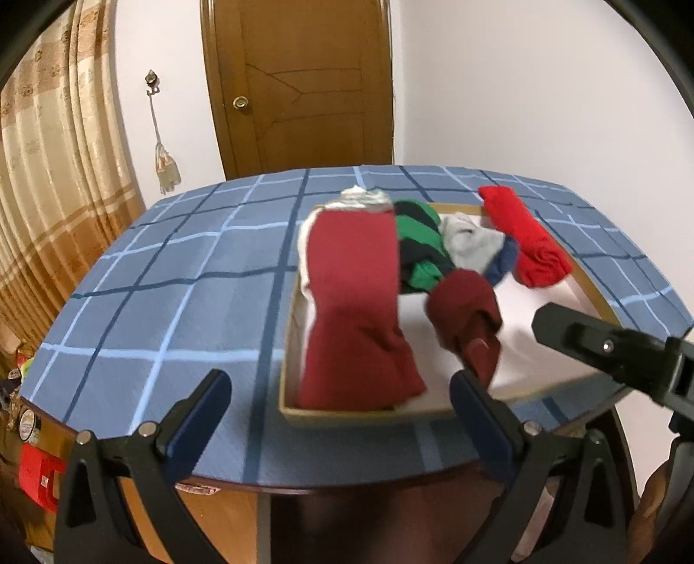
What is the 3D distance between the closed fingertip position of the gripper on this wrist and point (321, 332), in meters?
0.02

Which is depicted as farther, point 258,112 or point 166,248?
point 258,112

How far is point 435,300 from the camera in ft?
0.56

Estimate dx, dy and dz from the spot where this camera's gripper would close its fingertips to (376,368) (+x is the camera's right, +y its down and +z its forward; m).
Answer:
(0.018, -0.001, -0.009)

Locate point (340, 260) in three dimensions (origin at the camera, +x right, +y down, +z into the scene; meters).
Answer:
(0.001, -0.019, 0.139)

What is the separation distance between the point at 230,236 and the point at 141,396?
8.53 inches

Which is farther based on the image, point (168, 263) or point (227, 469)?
point (168, 263)

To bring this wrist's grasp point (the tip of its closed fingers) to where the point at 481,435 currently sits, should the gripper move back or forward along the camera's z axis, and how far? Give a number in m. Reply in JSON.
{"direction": "back", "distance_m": 0.059}

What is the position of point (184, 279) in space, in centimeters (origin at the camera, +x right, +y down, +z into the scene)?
(-16.2, -1.8, 24.6)

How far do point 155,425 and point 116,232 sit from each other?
3.588ft

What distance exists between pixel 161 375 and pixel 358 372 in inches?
5.88

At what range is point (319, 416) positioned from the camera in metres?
0.12

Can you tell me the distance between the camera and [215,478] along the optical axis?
10.9 cm

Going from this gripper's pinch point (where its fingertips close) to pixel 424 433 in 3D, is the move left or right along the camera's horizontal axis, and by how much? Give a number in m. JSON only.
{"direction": "right", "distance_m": 0.048}

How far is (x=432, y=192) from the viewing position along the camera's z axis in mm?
385

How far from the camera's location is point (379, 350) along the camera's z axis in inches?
4.95

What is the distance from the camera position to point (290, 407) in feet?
0.42

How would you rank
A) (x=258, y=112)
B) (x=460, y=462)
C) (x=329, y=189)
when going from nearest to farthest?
(x=460, y=462) → (x=329, y=189) → (x=258, y=112)

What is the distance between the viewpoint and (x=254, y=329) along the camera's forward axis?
19.2 centimetres

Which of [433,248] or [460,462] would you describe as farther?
[433,248]

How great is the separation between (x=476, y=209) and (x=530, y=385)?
243mm

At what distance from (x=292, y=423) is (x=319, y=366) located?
0.04m

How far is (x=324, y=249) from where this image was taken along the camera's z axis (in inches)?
5.60

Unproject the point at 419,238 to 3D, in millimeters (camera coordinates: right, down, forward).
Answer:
(64, -46, 200)

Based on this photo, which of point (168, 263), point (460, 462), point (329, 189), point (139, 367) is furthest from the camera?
point (329, 189)

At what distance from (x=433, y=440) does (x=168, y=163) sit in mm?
1175

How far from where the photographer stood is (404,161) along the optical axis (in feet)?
3.71
